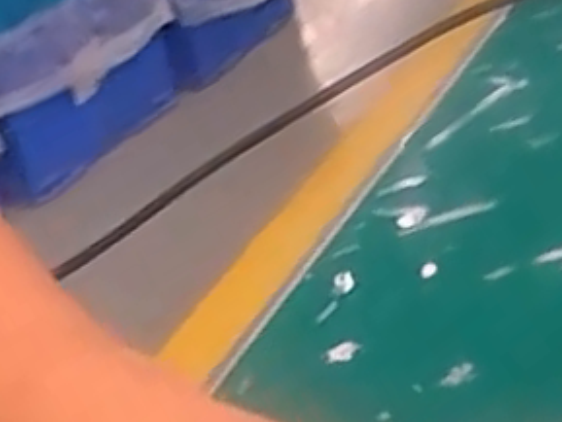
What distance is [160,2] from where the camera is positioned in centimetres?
220.5

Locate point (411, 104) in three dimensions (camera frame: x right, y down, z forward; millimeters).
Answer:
(194, -160, 1831)

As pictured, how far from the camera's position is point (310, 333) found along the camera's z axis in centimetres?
35.2

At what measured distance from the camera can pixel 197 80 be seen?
2.420 m

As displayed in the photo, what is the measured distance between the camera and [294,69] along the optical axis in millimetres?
2435

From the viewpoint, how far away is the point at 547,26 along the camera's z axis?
1.663 ft

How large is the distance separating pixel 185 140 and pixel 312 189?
2.005ft

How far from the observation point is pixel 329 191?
185.1 cm

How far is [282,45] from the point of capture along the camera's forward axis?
8.009 feet

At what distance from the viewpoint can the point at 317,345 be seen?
1.138 feet

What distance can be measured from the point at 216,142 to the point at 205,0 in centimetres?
27.3

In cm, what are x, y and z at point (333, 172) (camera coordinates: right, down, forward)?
(8.0, -5.9, 185.9)

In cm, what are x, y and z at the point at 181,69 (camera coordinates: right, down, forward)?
(-18.5, -27.2, 242.0)

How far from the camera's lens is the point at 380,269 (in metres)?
0.369
